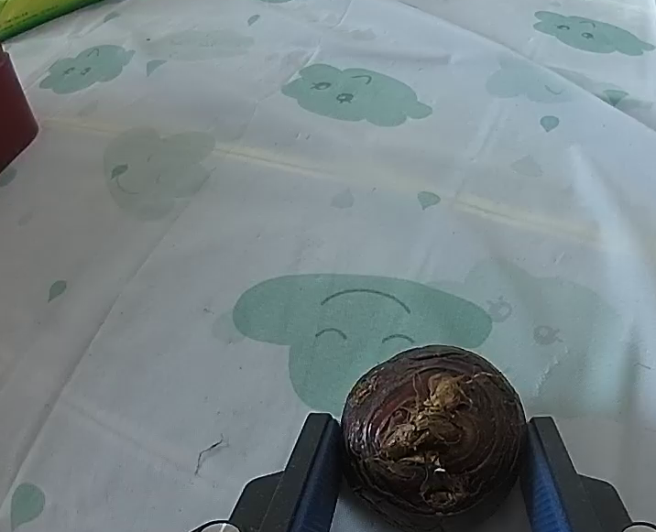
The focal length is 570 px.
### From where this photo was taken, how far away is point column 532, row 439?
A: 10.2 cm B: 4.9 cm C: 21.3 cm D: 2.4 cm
A

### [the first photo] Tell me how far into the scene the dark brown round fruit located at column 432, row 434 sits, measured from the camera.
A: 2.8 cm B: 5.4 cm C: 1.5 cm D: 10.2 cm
D

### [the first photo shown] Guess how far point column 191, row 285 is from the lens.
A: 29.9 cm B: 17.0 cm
B

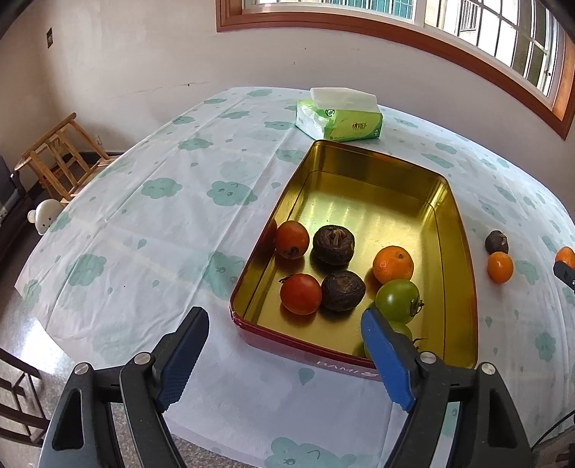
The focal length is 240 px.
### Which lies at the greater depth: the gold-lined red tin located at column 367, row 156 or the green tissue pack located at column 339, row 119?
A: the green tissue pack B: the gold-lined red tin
A

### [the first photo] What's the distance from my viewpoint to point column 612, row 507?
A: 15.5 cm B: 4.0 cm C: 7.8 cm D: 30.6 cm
C

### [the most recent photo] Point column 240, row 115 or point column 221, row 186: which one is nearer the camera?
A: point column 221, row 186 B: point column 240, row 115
A

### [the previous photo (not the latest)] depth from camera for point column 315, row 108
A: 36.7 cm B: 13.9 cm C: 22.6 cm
C

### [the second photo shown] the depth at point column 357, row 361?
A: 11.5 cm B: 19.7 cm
A

